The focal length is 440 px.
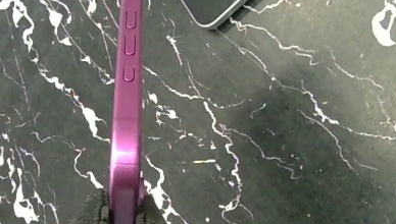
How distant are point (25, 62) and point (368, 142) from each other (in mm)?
323

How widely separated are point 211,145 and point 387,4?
13.4 centimetres

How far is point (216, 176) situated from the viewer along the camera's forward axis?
0.310 meters

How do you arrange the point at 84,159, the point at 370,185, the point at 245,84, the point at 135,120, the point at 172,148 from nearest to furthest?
the point at 135,120 → the point at 370,185 → the point at 245,84 → the point at 172,148 → the point at 84,159

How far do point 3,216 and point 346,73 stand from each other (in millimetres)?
350

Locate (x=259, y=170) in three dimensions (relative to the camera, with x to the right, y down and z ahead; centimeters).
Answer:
(3.9, 3.9, 29.5)

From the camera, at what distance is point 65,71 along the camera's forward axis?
0.397 meters

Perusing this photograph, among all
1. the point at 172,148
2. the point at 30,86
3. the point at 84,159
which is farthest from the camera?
the point at 30,86

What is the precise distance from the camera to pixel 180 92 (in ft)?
1.088

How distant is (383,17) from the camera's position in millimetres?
267

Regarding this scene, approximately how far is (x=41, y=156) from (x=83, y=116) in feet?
0.220

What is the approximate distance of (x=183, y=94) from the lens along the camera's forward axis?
0.330m

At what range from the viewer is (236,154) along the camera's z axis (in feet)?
0.996

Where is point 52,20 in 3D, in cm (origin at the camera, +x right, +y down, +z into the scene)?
(-13.9, -8.8, 41.3)

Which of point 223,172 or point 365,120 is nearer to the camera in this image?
point 365,120

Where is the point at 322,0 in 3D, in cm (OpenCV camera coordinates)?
(7.3, -6.7, 28.5)

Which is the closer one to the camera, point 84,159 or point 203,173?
point 203,173

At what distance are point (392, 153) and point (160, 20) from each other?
18.6 cm

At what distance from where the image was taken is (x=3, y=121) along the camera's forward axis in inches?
17.30

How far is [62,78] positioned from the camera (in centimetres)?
39.8

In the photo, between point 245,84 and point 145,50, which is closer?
point 245,84

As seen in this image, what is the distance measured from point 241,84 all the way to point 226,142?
4.0cm

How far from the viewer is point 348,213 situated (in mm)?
265
